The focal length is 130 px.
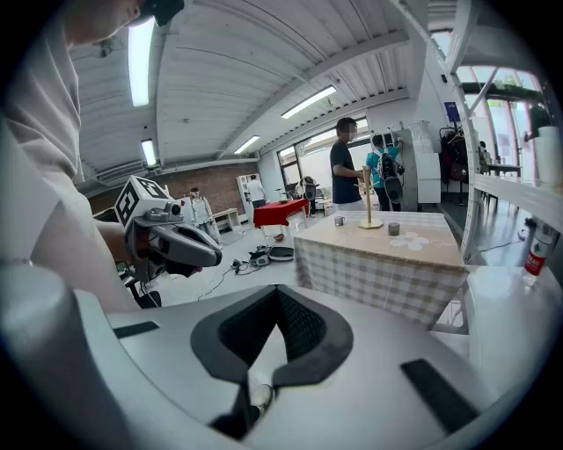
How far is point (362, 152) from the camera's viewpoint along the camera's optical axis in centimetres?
319.2

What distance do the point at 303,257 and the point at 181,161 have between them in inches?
192.36

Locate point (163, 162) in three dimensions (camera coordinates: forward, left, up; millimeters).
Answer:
(2901, 3377, 1720)

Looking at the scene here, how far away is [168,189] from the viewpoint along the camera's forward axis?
3479 mm

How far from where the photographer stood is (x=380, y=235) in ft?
1.84

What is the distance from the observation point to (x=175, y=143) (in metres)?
2.53

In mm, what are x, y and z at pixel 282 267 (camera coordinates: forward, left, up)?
(1840, -30, -653)

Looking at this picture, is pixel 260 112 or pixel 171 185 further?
pixel 171 185

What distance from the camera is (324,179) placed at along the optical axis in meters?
4.14

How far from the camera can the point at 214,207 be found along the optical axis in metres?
4.51

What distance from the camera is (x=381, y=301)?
0.48 meters

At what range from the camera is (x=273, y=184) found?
17.717 feet

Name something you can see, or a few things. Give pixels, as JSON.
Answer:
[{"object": "tree", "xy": [370, 211]}]

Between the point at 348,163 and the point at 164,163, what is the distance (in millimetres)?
4752

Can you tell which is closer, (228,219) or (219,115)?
(219,115)

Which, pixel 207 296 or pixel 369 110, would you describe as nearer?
pixel 207 296

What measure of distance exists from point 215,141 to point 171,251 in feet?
13.99

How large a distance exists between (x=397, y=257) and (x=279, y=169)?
519.3 centimetres
